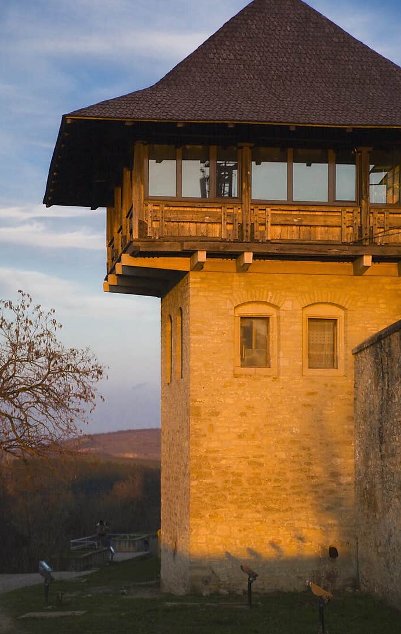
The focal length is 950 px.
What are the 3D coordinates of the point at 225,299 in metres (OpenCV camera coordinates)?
(0.47, -0.32, 17.86)

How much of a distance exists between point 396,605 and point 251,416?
4.50 metres

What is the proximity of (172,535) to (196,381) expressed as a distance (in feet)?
11.5

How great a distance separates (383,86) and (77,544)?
28.5 m

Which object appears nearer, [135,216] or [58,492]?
[135,216]

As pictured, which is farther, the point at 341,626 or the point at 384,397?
the point at 384,397

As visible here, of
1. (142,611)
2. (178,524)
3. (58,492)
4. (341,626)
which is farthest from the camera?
(58,492)

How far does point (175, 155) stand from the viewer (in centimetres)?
1770

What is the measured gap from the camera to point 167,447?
66.1 ft

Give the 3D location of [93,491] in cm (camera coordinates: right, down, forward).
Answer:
(-775, 1262, 6850)

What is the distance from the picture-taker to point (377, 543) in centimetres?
1600

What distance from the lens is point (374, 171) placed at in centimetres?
1796

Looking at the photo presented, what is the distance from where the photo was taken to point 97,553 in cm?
3093

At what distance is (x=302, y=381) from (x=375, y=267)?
2.54 metres

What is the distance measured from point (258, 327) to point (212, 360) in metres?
1.17

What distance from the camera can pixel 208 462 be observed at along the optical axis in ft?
57.3

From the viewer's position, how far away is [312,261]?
17797 millimetres

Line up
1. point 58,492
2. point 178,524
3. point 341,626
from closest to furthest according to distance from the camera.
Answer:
point 341,626, point 178,524, point 58,492

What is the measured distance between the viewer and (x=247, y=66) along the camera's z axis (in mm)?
18797

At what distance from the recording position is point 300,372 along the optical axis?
17.9 metres

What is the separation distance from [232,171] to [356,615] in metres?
8.27

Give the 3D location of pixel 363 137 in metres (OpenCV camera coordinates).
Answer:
(3.02, -3.33, 17.76)
